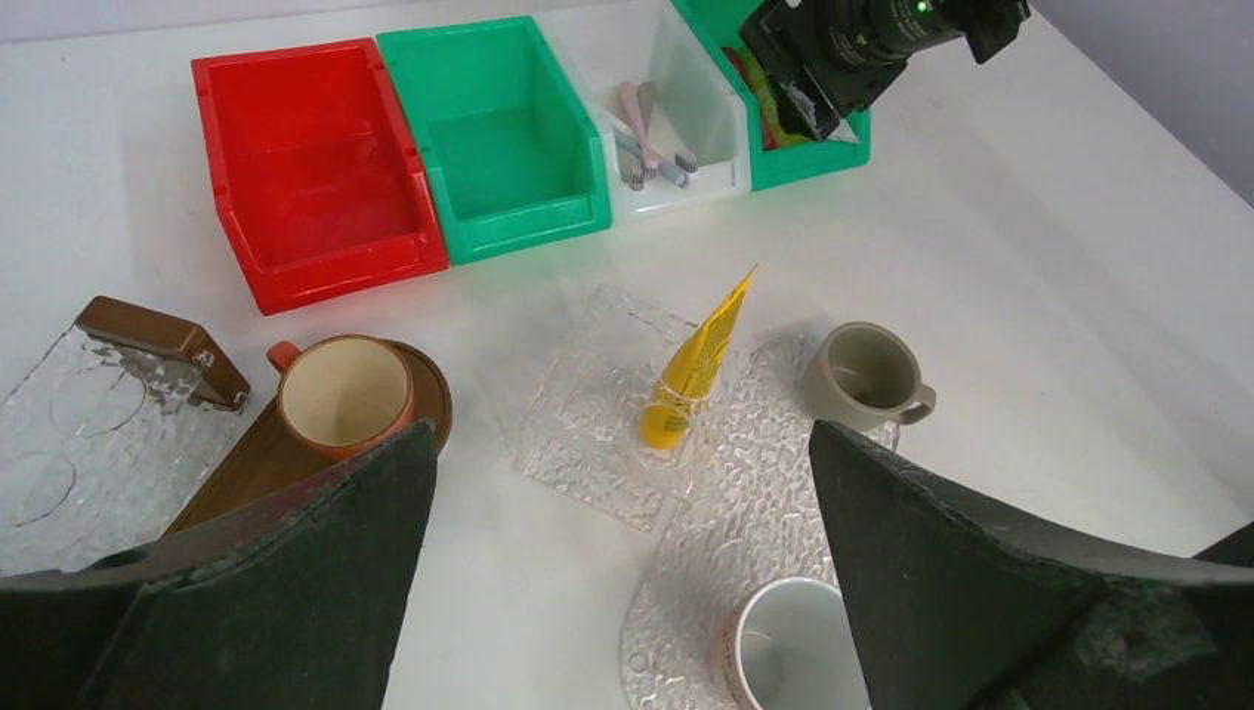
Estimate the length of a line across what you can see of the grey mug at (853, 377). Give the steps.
True span ~ 7.5 cm
Opposite edges: (802, 377), (922, 377)
Apparent span = 922 - 802 = 120 px
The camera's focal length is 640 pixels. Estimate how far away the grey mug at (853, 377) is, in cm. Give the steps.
Depth = focal length * true span / apparent span = 640 * 7.5 / 120 = 40.0 cm
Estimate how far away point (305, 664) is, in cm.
8.9
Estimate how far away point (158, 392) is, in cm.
33.1
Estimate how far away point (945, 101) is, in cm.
64.8
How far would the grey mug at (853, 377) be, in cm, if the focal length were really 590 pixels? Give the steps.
Depth = focal length * true span / apparent span = 590 * 7.5 / 120 = 36.9 cm
